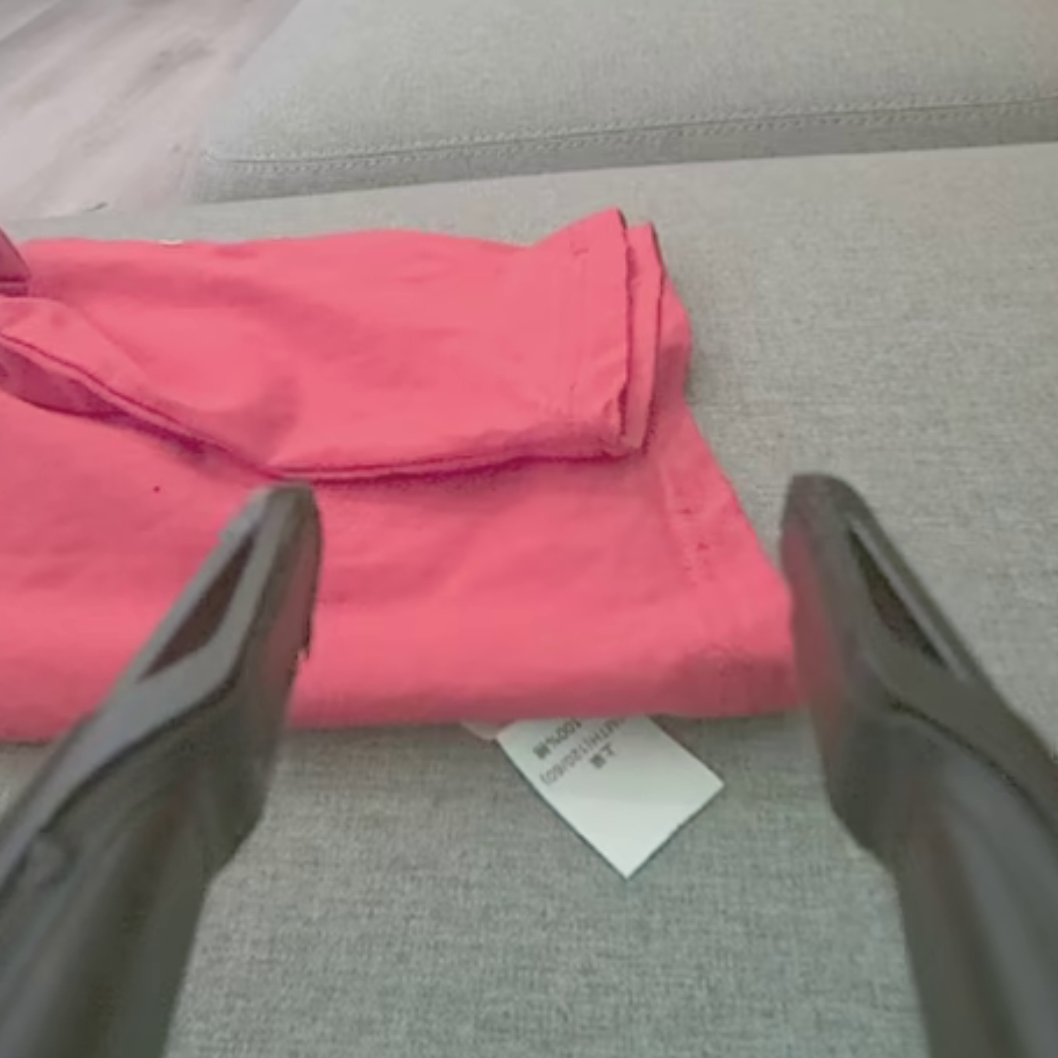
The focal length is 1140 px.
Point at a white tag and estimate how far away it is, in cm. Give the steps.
Position in the image: (610, 770)
Edge pixels: (561, 719), (673, 831)
Apparent size = √((673 − 561)² + (831 − 719)²) = 158 px
Real size ≈ 2.8 cm
Distance = focal length × real size ÷ apparent size = 1140 × 2.8 ÷ 158 = 20.2 cm
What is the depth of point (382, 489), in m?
0.266
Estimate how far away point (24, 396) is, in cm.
29.8
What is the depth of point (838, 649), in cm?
8.7
